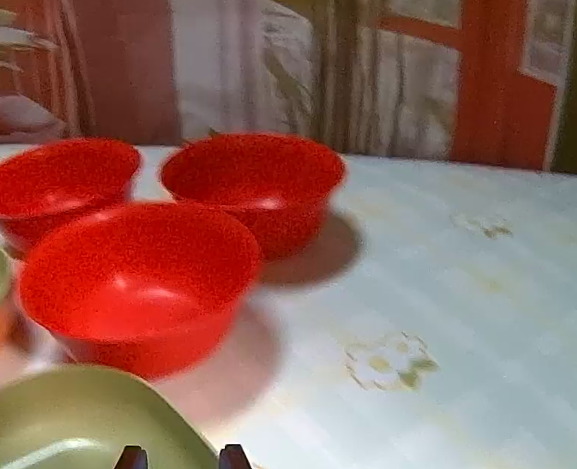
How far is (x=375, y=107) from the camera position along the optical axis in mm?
558

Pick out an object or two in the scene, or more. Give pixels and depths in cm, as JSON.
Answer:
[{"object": "tilted green plate", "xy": [57, 440], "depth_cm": 19.6}, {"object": "table", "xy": [548, 282], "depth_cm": 34.6}]

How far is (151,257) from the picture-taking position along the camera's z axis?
0.32m

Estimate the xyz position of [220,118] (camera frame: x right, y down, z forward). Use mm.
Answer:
(-71, -128, 605)

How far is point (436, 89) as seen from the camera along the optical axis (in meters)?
0.53

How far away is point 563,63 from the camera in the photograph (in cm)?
49.4

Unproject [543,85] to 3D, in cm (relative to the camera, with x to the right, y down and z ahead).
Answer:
(25.7, -15.4, 50.8)

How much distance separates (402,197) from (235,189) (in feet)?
0.44

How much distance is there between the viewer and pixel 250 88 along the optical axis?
0.58 meters

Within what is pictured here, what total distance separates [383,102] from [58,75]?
1.202ft

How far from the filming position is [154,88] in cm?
60.1

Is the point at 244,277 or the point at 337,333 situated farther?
the point at 337,333

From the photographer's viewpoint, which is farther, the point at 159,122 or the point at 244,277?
the point at 159,122

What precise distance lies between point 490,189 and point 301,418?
0.994ft

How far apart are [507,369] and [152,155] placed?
37.0 centimetres

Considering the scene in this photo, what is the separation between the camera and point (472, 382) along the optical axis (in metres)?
0.27

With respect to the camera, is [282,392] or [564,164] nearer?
[282,392]

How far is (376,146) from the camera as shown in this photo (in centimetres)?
57.9
